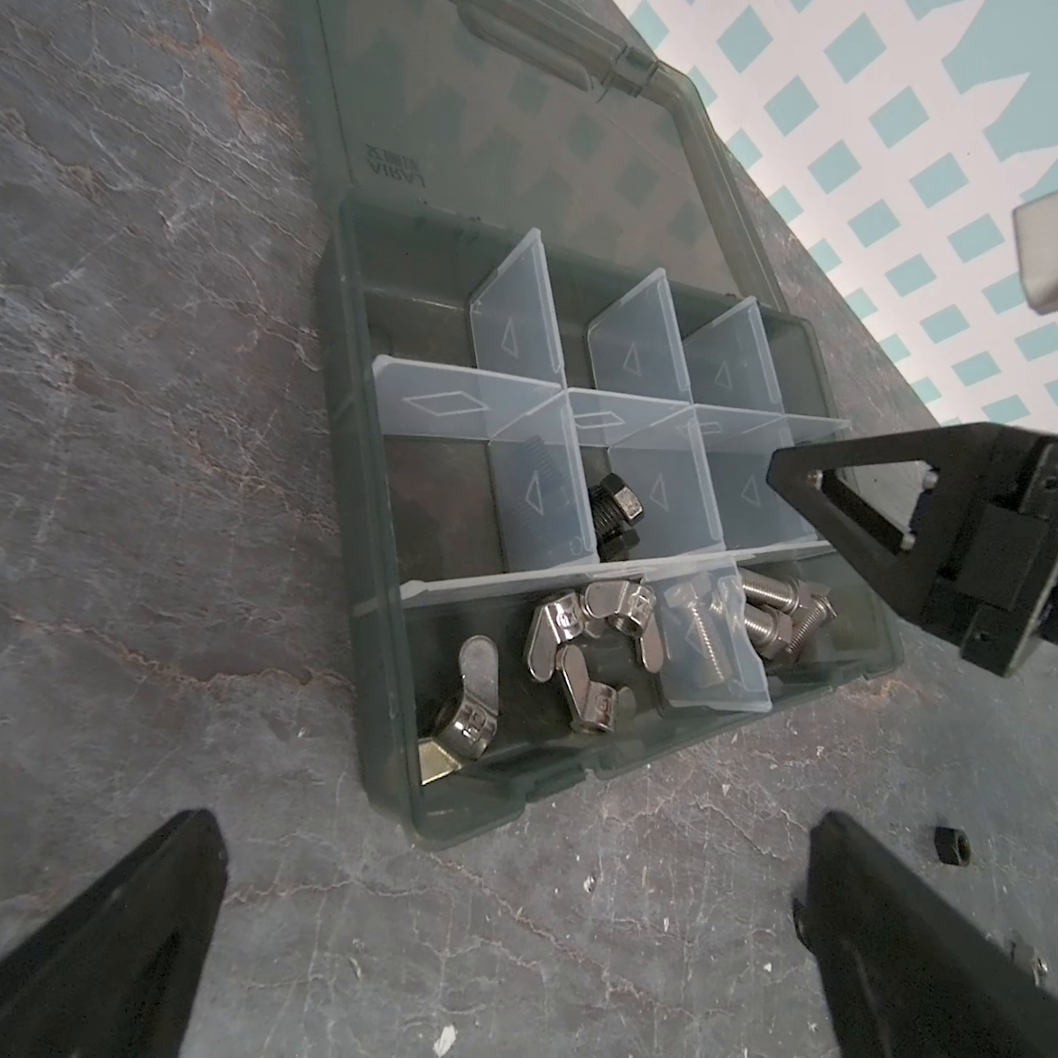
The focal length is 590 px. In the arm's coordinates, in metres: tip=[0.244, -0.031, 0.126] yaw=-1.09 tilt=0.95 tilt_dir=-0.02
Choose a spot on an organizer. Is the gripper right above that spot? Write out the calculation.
Organizer: at (540, 383)
Spot straight below the gripper: (293, 792)
Error right in the picture ≈ 0.057 m
Error up in the picture ≈ 0.127 m
Picture right, in the arm's axes = (cos(yaw), sin(yaw)) = (cos(-1.09), sin(-1.09)) = (0.462, -0.887)
Picture up, in the arm's axes = (-sin(yaw), cos(yaw)) = (0.887, 0.462)
Move = error right × picture right + error up × picture up = 0.057 × (0.462, -0.887) + 0.127 × (0.887, 0.462) = (0.139, 0.008) m
Target = tip + move = (0.244, -0.031) + (0.139, 0.008) = (0.383, -0.023) m
Distance to move = √(0.139² + 0.008²) = 0.139 m
Lined up (within 0.02 m)? 0.139 ≥ 0.02, so no
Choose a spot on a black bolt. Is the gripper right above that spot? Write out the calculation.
Black bolt: at (951, 839)
Spot straight below the gripper: (293, 792)
Error right in the picture ≈ 0.418 m
Error up in the picture ≈ -0.049 m
Picture right, in the arm's axes = (cos(yaw), sin(yaw)) = (cos(-1.09), sin(-1.09)) = (0.462, -0.887)
Picture up, in the arm's axes = (-sin(yaw), cos(yaw)) = (0.887, 0.462)
Move = error right × picture right + error up × picture up = 0.418 × (0.462, -0.887) + (-0.049) × (0.887, 0.462) = (0.150, -0.393) m
Target = tip + move = (0.244, -0.031) + (0.150, -0.393) = (0.394, -0.424) m
Distance to move = √(0.150² + (-0.393)²) = 0.421 m
Lined up (within 0.02 m)? 0.421 ≥ 0.02, so no
